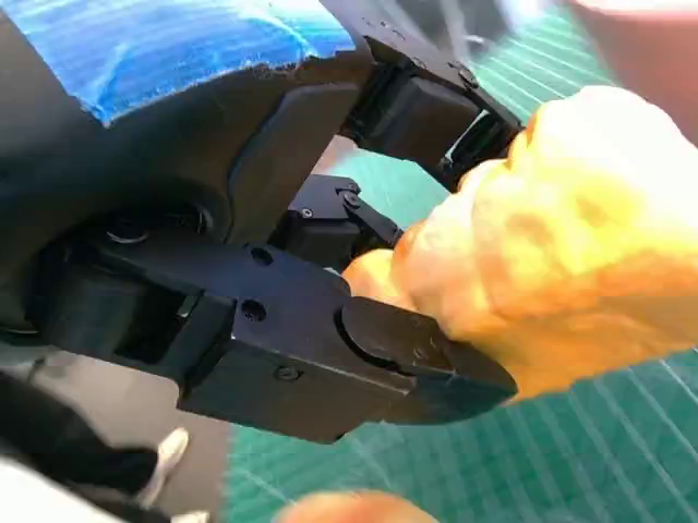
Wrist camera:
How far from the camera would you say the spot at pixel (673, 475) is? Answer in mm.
Somewhere near 114mm.
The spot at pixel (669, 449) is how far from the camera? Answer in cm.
Maybe 11.7cm.
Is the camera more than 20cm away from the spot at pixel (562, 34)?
Yes
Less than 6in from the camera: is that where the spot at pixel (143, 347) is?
Yes
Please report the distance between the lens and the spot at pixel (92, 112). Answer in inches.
Around 2.0in.
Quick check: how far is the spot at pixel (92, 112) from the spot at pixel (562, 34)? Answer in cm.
roughly 33.7cm
